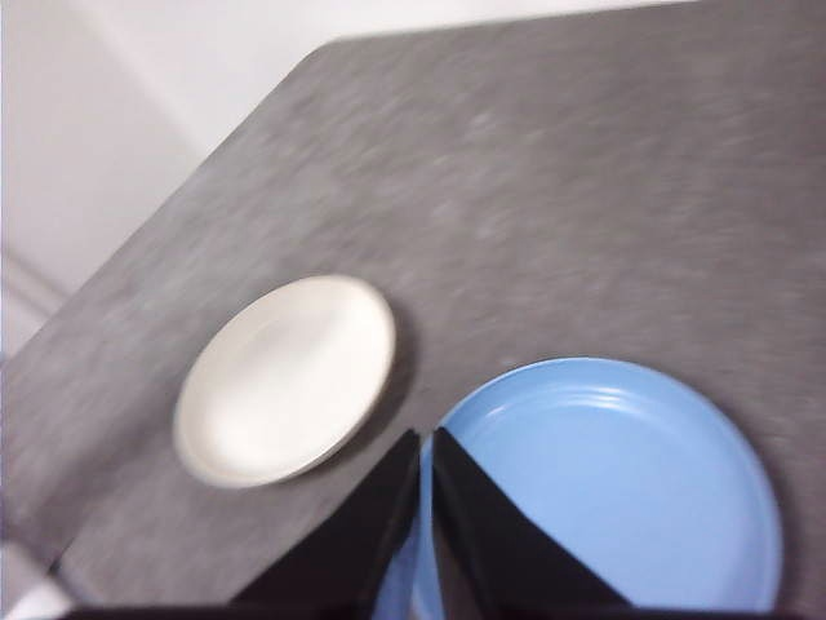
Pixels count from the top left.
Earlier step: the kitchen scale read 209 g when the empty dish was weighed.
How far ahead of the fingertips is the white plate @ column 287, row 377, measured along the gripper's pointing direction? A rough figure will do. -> About 339 mm
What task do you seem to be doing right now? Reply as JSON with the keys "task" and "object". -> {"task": "gripping or releasing a dish at its rim", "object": "blue dish"}
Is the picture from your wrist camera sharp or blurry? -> It's rather blurry, with soft edges and little surface detail.
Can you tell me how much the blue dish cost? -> No, I can't tell its price from a photo.
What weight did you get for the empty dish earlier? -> The empty dish weighed 209 g.
